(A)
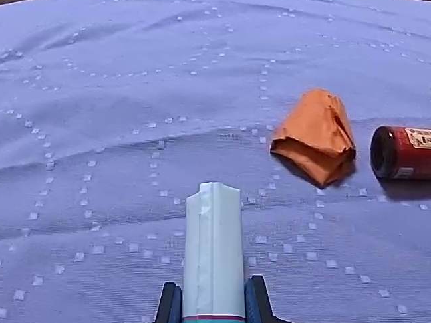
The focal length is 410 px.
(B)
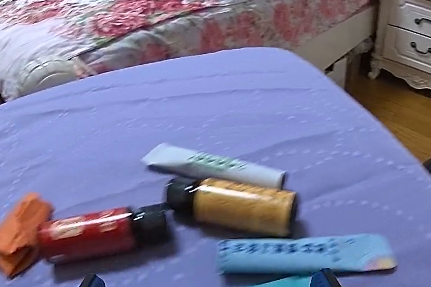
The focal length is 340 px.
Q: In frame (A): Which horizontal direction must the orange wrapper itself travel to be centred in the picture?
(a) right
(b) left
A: b
